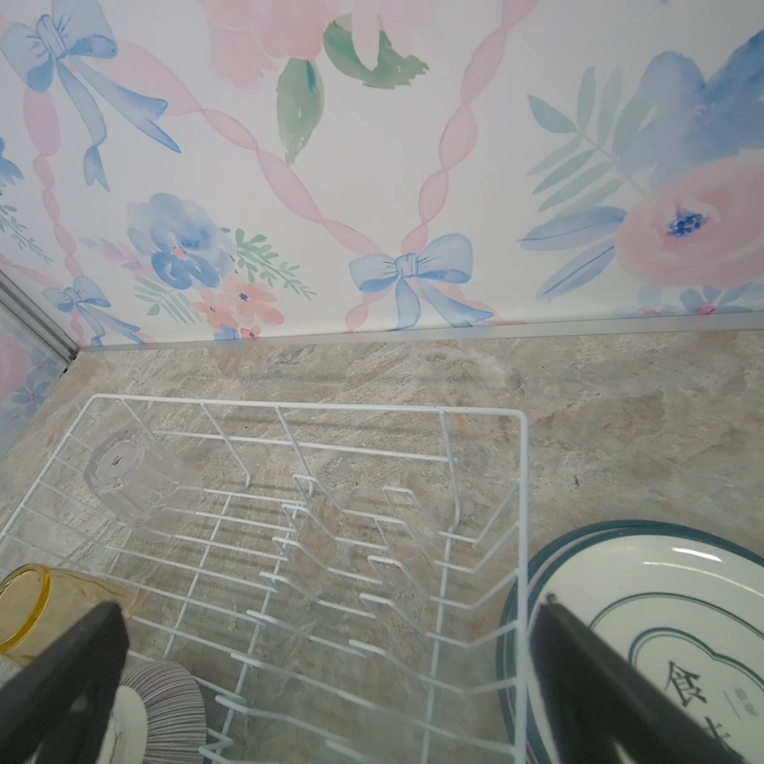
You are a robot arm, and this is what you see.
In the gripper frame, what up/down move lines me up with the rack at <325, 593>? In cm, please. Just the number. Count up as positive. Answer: -24.0
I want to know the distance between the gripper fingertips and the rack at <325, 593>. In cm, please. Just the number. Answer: 31.2
